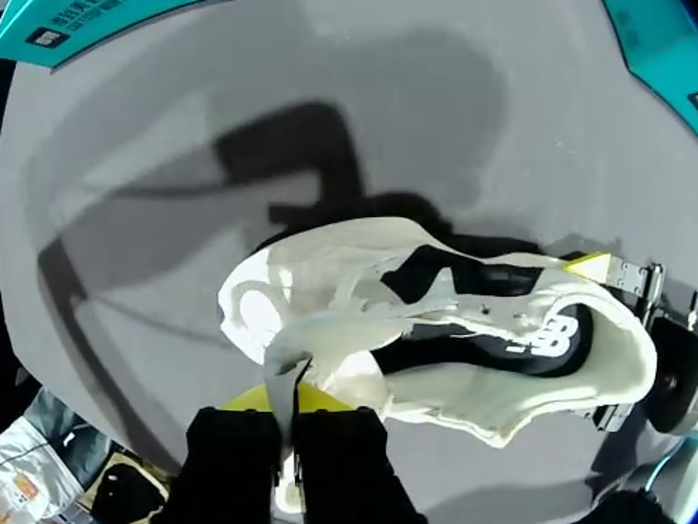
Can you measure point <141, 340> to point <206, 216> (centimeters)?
roughly 16.8 cm
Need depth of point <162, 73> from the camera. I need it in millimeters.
The camera is 209 mm from point <162, 73>.
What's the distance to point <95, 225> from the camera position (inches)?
Close to 9.7 in.
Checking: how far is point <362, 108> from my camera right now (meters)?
It's about 0.201 m away.
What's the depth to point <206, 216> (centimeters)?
23.0 cm.
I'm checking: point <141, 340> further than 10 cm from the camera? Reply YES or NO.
YES
